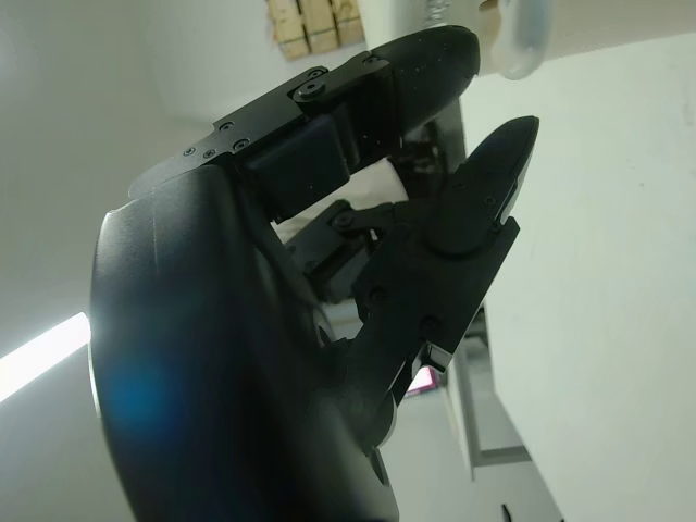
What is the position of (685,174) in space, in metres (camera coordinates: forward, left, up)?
(0.188, -0.208, 0.047)

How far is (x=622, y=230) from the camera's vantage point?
0.251 m

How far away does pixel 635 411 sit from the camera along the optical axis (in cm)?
27.9

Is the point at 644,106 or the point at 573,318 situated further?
the point at 573,318

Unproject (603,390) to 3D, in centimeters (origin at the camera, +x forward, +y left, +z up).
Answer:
(32.5, -26.8, -14.1)

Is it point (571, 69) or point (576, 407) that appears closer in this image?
point (571, 69)

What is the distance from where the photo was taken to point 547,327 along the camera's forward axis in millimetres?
418

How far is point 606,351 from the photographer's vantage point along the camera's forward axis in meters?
0.307

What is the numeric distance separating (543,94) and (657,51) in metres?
0.134

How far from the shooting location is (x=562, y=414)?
0.424 meters

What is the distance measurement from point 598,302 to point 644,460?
143mm

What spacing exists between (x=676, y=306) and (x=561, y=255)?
0.137 meters

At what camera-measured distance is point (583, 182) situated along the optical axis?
0.286 m

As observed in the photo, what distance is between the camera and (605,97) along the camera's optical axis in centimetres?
23.8

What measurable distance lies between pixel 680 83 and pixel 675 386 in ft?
0.681

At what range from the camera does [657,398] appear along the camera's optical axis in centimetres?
24.8

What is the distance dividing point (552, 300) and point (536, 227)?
90 mm

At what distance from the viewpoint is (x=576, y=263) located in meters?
0.322

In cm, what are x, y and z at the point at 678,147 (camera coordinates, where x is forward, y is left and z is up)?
(18.9, -20.4, 6.3)

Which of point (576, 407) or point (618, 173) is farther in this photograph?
point (576, 407)

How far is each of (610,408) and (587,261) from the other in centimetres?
15.1
